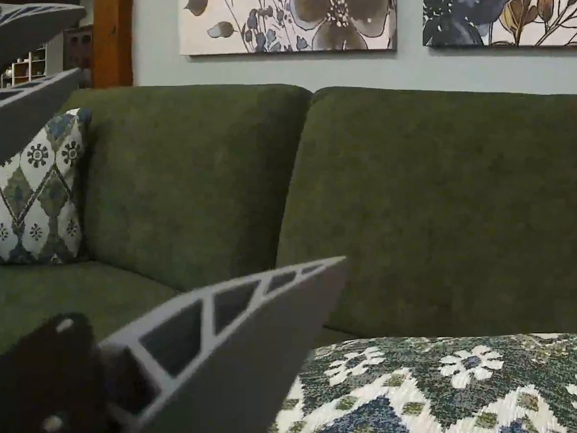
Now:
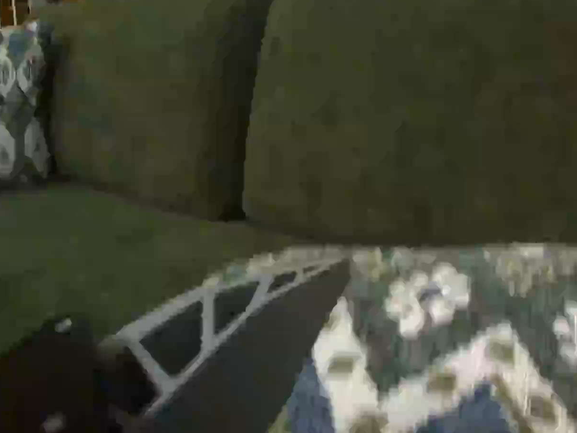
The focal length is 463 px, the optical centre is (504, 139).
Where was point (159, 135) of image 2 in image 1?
[195, 224]
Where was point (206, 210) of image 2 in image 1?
hidden
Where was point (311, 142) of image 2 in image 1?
[341, 238]
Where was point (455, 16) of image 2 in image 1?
[477, 127]
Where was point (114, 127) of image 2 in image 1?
[149, 214]
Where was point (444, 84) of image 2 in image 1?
[467, 188]
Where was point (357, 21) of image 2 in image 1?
[389, 129]
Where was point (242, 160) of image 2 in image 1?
[273, 251]
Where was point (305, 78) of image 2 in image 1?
[339, 178]
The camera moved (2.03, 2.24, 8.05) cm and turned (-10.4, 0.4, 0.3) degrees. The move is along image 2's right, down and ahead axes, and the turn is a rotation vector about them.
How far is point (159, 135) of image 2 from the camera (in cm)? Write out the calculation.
Same point in image 1: (195, 224)
Lens distortion: too large to triangulate
Depth by eye ≈ 80.5 cm
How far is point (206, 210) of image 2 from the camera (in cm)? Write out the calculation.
Same point in image 1: hidden, so can't triangulate
Depth by eye ≈ 79.3 cm
